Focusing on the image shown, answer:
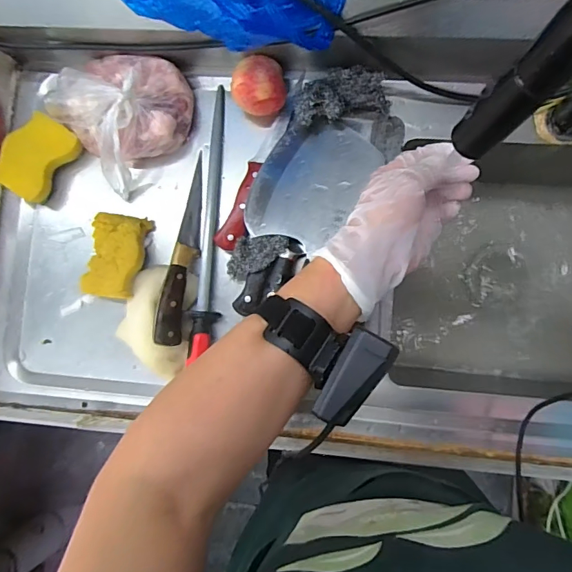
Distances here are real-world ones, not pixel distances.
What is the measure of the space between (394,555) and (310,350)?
13.1cm

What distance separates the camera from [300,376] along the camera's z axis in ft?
1.05

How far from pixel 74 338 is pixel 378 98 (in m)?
0.49

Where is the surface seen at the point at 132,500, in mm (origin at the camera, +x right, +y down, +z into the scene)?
(-88, 123, 258)

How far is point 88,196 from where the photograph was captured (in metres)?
0.60

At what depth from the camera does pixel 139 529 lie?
25.0cm

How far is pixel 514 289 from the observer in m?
0.69

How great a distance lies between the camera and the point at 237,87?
0.51 metres

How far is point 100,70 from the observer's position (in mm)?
545

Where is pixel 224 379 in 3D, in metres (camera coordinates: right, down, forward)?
(-0.041, 0.061, 0.291)

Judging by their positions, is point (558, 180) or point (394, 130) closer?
point (394, 130)

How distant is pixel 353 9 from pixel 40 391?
0.59 metres

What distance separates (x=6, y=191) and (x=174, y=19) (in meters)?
0.32

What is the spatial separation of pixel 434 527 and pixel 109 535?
0.584 feet

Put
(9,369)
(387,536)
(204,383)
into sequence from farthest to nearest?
(9,369), (204,383), (387,536)

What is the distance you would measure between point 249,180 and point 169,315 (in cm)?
19.2

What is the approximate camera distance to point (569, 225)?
27.17 inches

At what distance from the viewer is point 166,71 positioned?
0.54 meters

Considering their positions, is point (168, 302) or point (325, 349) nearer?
point (325, 349)

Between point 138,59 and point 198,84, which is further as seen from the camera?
point 198,84

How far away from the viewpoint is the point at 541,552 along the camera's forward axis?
8.56 inches

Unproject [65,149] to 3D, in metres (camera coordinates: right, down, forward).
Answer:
(-0.290, -0.180, 0.575)

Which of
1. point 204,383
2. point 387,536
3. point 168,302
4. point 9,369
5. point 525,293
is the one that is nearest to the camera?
point 387,536
